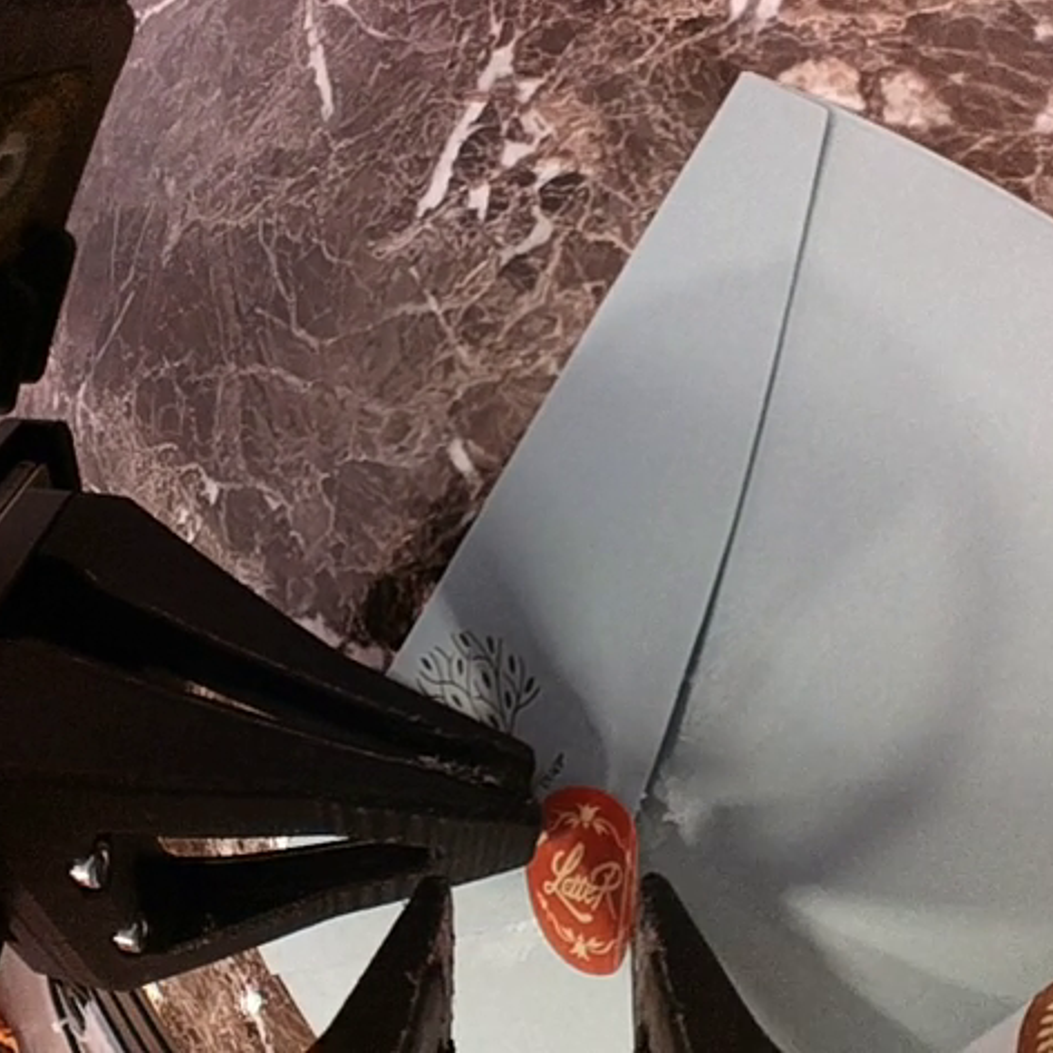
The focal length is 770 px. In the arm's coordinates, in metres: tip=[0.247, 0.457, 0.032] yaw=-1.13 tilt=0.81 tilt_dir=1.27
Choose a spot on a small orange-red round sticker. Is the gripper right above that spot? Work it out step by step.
Small orange-red round sticker: at (583, 868)
Going straight down, the gripper lands at: (575, 889)
Error right in the picture: about 0.001 m
Error up in the picture: about 0.003 m
Picture right, in the arm's axes = (cos(yaw), sin(yaw)) = (cos(-1.13), sin(-1.13)) = (0.427, -0.904)
Picture up, in the arm's axes = (-sin(yaw), cos(yaw)) = (0.904, 0.427)
Move = error right * picture right + error up * picture up = 0.001 * (0.427, -0.904) + 0.003 * (0.904, 0.427) = (0.003, 0.000) m
Target = tip + move = (0.247, 0.457) + (0.003, 0.000) = (0.250, 0.457) m
Length of the move = sqrt(0.003^2 + 0.000^2) = 0.003 m
Lined up (within 0.02 m)? 0.003 < 0.02, so yes
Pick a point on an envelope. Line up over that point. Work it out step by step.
Envelope: at (864, 563)
Going straight down, the gripper lands at: (575, 889)
Error right in the picture: about 0.037 m
Error up in the picture: about 0.046 m
Picture right, in the arm's axes = (cos(yaw), sin(yaw)) = (cos(-1.13), sin(-1.13)) = (0.427, -0.904)
Picture up, in the arm's axes = (-sin(yaw), cos(yaw)) = (0.904, 0.427)
Move = error right * picture right + error up * picture up = 0.037 * (0.427, -0.904) + 0.046 * (0.904, 0.427) = (0.057, -0.014) m
Target = tip + move = (0.247, 0.457) + (0.057, -0.014) = (0.304, 0.443) m
Length of the move = sqrt(0.057^2 + (-0.014)^2) = 0.059 m
Already lined up (within 0.02 m)? 0.059 >= 0.02, so no
